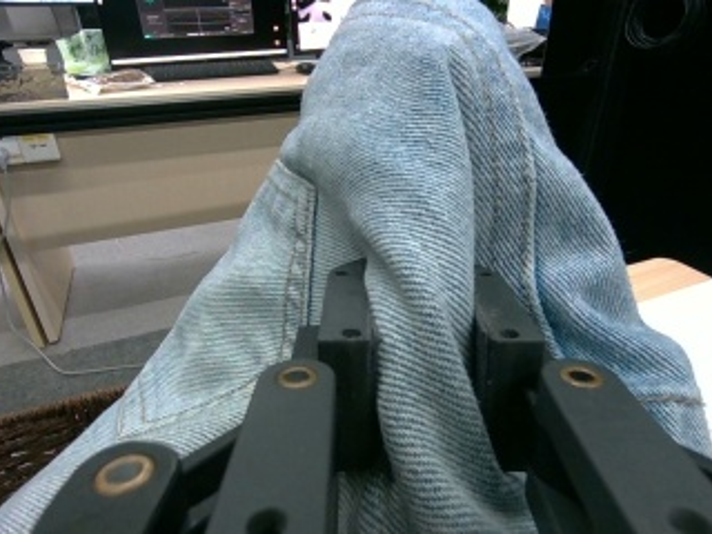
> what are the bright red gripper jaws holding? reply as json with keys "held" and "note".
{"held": "a piece of light blue denim clothing", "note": "the gripper jaws are dark grey or black, not bright red"}
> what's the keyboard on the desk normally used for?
it's used for typing and entering commands into a computer.
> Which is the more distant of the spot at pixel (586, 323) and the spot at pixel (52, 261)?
spot at pixel (52, 261)
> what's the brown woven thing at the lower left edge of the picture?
looks like a wicker basket
